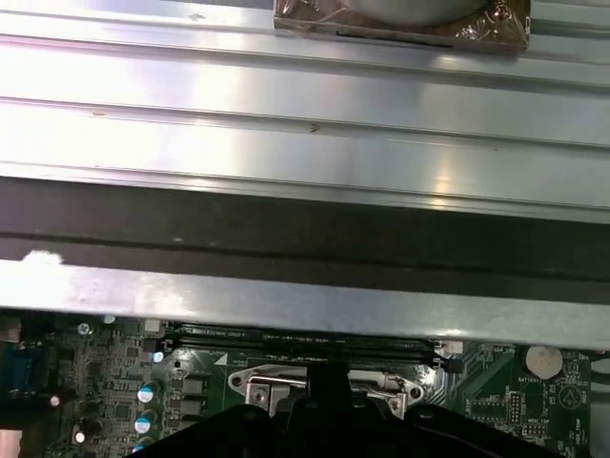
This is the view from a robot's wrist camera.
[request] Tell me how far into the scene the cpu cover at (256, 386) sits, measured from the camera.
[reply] 19.4 centimeters
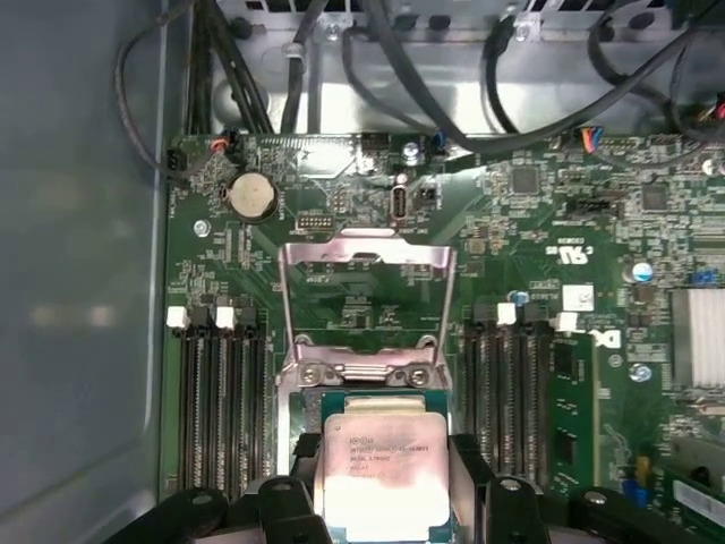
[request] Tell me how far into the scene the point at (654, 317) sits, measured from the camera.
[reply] 19.6 centimeters
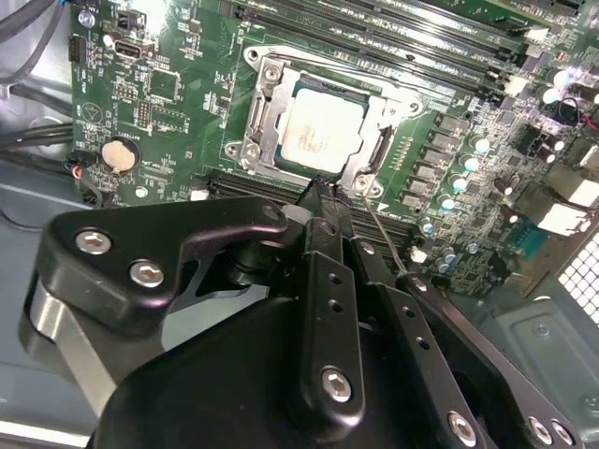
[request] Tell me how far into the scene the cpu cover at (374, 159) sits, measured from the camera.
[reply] 22.4 centimeters
